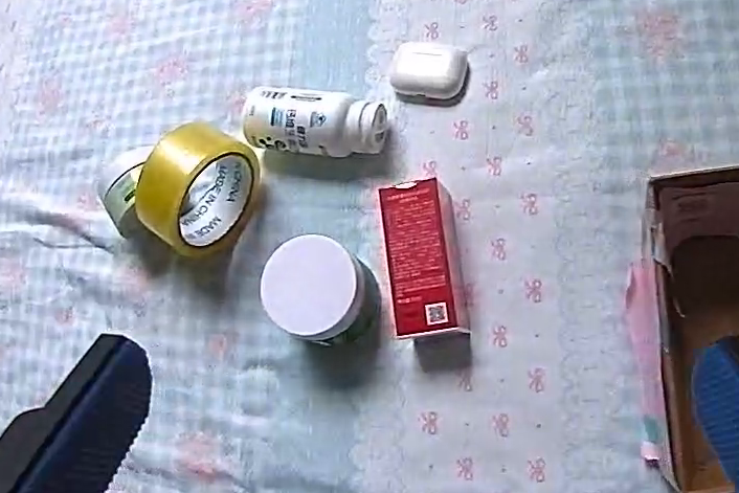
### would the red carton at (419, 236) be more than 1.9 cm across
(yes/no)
yes

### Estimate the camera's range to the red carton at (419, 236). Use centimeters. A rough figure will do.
It's roughly 42 cm from the lens.

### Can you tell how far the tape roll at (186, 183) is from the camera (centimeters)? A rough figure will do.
The camera is 43 cm from the tape roll at (186, 183).

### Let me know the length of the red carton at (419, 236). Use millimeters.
Estimated 103 mm.

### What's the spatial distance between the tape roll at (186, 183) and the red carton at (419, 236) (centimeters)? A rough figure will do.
Just about 16 cm.

